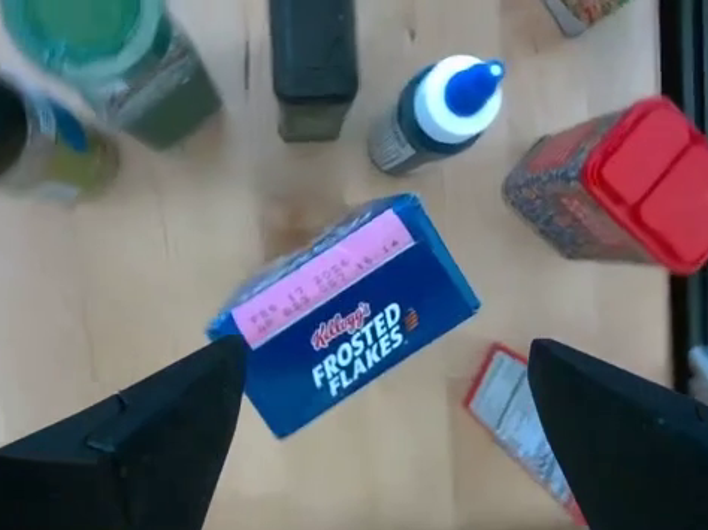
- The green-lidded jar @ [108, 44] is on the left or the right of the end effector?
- Left, that's it.
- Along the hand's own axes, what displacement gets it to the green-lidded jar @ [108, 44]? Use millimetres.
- Move the gripper 78 mm to the left, 71 mm up and 57 mm forward.
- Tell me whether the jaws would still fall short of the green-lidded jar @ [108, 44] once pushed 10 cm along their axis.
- no
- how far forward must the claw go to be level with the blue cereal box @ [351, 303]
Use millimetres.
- Approximately 28 mm.
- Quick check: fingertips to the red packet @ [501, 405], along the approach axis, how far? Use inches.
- About 4.2 in.
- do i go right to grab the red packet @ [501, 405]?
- yes
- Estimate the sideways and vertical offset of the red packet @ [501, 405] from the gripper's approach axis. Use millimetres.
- Aligning the claw with the red packet @ [501, 405] in the end effector's frame takes 69 mm to the right and 88 mm down.
